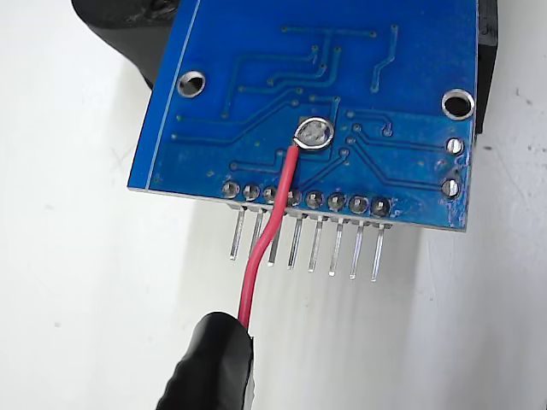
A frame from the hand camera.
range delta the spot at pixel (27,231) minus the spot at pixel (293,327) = 4.3 cm.
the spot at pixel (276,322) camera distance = 21.2 cm.
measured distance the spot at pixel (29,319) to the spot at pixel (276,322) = 11.8 cm.
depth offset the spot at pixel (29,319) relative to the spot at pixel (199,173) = 9.2 cm.
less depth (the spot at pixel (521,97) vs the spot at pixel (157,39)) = The spot at pixel (157,39).
